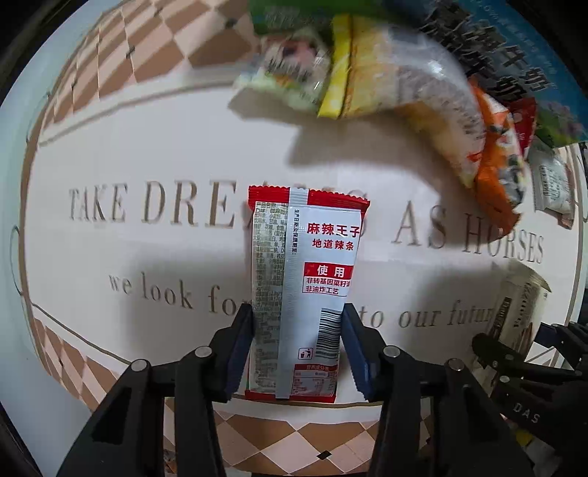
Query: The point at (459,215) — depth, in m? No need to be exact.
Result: 0.12
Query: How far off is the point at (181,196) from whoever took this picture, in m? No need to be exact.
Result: 0.13
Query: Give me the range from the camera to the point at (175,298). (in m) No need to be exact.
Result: 0.13
